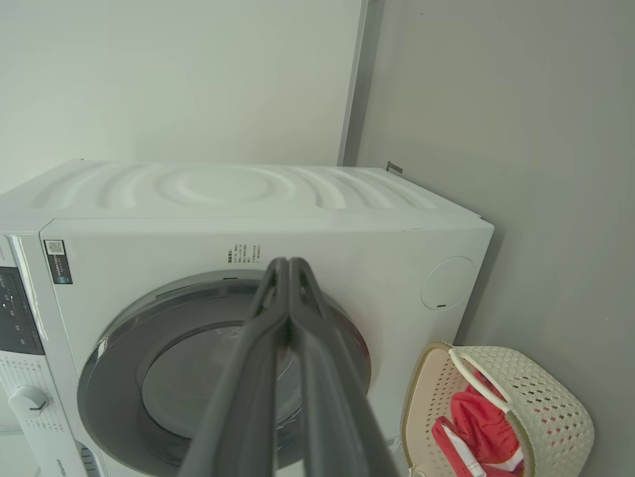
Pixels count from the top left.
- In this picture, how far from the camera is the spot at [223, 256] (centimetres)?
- 37.6 centimetres
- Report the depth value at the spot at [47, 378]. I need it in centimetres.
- 38.6 centimetres
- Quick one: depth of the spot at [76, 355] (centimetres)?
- 37.7 centimetres
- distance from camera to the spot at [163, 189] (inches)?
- 18.0 inches
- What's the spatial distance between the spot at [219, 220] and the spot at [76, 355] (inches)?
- 10.1 inches
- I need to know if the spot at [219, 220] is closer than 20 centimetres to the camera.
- no
